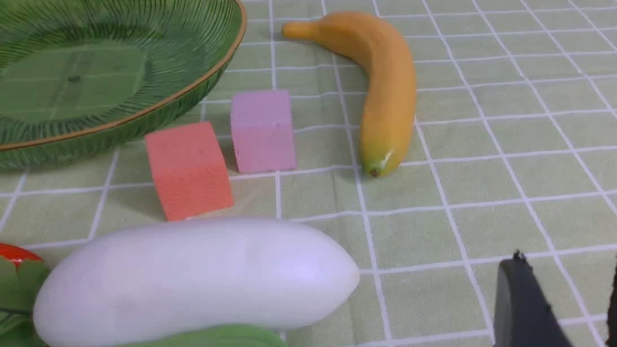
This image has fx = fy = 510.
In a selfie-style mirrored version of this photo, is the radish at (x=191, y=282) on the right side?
Yes.
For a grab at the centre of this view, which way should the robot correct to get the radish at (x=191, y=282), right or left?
Left.
